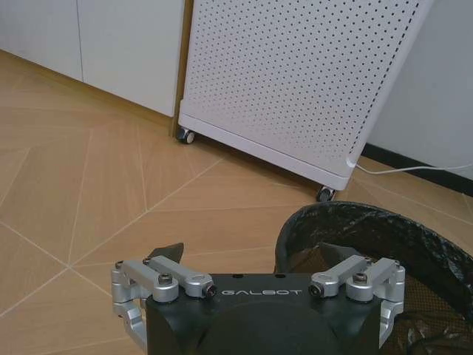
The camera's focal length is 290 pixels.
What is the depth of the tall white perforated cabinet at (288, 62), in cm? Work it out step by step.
Actual size: about 54.3 cm
Edges: (191, 20), (384, 103)
Size in the image = sqrt((384 - 191)^2 + (103 - 20)^2) = 210 px
Depth = focal length * actual size / size in the image = 290 * 54.3 / 210 = 75.0 cm
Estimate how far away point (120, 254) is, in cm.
54.0
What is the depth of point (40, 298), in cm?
44.1
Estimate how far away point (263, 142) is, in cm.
83.9
